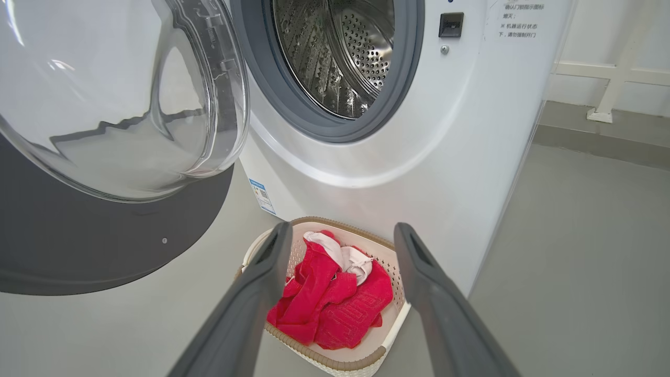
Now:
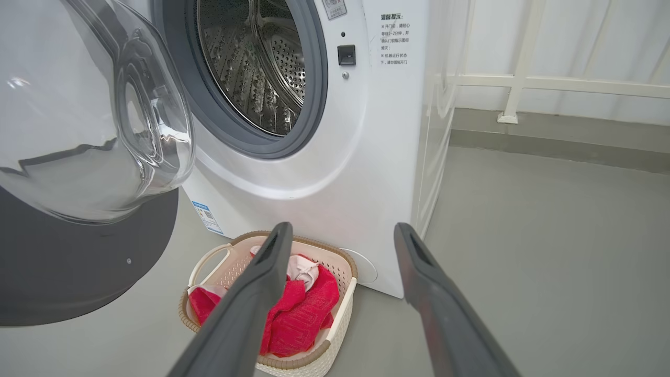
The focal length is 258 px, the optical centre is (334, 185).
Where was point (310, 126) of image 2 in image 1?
[388, 109]
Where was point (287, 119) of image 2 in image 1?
[349, 101]
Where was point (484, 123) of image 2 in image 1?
[572, 120]
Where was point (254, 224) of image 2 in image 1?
[308, 210]
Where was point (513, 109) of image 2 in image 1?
[609, 105]
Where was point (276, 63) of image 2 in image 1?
[344, 40]
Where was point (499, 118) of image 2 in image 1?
[590, 115]
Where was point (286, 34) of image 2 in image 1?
[359, 8]
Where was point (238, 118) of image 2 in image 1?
[303, 97]
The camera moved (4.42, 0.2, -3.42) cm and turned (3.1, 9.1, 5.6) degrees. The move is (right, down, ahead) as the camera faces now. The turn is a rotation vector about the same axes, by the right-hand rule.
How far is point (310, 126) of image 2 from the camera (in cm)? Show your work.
In image 1: (388, 109)
Lens distortion: small
Corrected for the turn = (388, 109) rotated by (-3.1, -9.1, -5.6) degrees = (339, 122)
Parallax in x = 339 - 310 = 29 px
Pixels from centre = 339 - 334 = 5 px
Depth = (focal length × move right - pixels from centre × move ahead) / parallax = (258 × 4.42 - 5 × (-3.42)) / 29 = (1140.36 - (-17.1)) / 29 = 1157.46 / 29 = 39.9 cm
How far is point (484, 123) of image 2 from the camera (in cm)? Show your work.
In image 1: (572, 120)
Lens distortion: too large to triangulate
Depth by eye ≈ 101.2 cm
